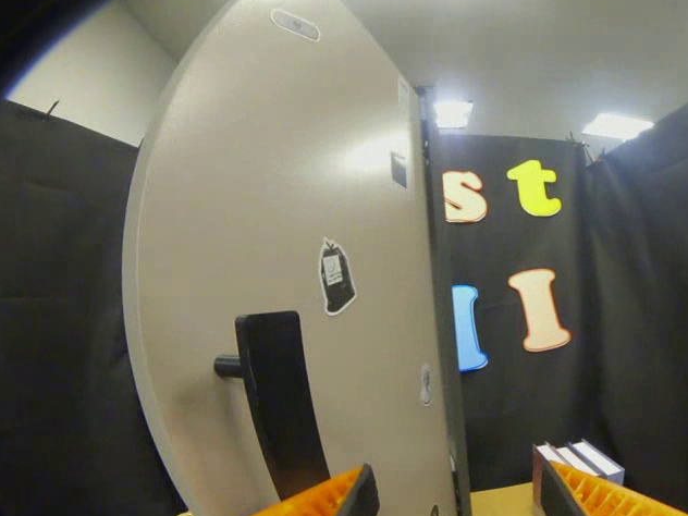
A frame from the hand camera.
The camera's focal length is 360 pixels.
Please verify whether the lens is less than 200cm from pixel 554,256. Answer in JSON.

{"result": true}

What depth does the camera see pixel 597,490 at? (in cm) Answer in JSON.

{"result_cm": 7}

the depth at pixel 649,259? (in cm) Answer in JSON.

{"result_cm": 80}

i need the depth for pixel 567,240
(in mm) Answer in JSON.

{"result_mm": 1123}

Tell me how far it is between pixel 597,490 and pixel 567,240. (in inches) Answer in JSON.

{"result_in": 51}

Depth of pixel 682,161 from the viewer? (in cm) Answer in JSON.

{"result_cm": 66}

